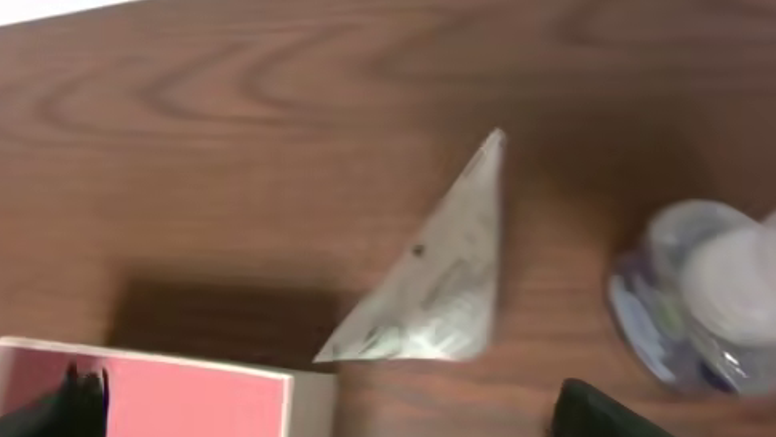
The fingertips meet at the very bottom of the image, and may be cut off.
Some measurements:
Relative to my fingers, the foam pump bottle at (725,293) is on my right.
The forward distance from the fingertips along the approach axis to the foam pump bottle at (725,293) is 8 cm.
